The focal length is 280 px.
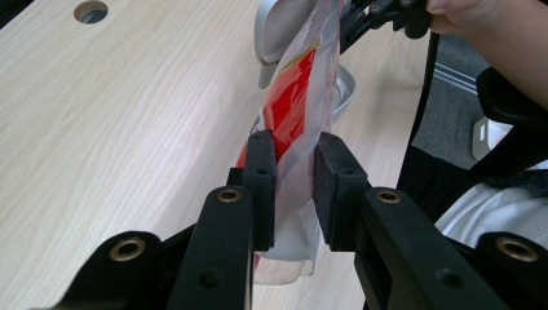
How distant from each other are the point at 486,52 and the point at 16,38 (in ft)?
2.022

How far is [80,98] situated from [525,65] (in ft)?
1.790

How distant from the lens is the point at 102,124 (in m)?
0.361

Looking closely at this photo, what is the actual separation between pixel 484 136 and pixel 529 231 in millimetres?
926

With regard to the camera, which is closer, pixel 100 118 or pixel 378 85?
pixel 100 118

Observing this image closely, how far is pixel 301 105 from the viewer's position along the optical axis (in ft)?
0.378

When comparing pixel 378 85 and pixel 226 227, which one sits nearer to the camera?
pixel 226 227

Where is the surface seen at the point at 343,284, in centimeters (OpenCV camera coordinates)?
(7.8, 14.7, 31.7)

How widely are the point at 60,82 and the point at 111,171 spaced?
156 mm

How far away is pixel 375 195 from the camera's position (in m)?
0.077

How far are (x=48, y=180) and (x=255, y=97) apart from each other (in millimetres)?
273

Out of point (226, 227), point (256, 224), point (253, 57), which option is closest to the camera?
point (226, 227)

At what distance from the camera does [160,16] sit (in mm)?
438

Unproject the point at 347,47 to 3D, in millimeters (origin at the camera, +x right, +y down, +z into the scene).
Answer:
(67, -100, 258)

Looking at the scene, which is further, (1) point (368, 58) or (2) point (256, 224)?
(1) point (368, 58)

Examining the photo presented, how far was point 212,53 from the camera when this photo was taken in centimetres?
42.1

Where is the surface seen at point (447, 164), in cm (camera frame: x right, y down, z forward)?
(29.9, 1.7, 48.0)

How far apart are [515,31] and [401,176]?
234 mm

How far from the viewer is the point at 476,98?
48.82 inches

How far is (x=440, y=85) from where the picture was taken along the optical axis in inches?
48.74

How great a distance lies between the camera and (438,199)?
435 millimetres

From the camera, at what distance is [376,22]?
0.243m

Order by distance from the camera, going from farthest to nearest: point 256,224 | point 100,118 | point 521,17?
point 100,118 > point 521,17 > point 256,224
